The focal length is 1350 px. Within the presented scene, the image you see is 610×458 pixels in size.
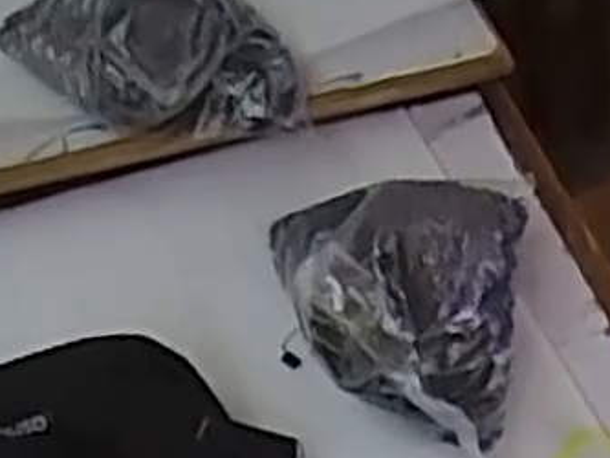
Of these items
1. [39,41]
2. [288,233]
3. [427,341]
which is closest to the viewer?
[427,341]

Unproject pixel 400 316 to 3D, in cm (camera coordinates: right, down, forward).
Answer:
(4.5, 4.1, 64.3)

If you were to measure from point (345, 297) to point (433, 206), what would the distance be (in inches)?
3.80

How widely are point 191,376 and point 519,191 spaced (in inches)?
8.65

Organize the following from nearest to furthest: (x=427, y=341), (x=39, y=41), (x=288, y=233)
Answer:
1. (x=427, y=341)
2. (x=288, y=233)
3. (x=39, y=41)

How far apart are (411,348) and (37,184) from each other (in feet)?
0.860

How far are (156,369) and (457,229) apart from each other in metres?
0.171

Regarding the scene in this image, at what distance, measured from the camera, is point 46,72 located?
816 mm

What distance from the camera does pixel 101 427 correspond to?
652mm

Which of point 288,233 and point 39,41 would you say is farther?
point 39,41

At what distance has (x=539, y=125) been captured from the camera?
170.9 cm

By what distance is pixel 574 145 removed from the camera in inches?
71.22

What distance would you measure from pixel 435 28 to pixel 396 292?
232mm

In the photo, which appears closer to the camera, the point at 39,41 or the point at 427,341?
the point at 427,341

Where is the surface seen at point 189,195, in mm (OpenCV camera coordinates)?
(-70, -21, 815)

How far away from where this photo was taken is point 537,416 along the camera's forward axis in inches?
26.72

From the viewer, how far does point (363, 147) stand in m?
0.833

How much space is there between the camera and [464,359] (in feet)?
2.179

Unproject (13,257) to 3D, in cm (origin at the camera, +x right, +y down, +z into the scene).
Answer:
(-17.5, 1.7, 80.2)

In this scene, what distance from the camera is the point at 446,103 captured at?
2.740ft

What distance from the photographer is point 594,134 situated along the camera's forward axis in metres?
1.859

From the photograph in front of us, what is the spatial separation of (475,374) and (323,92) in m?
0.218

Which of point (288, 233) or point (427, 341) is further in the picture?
point (288, 233)
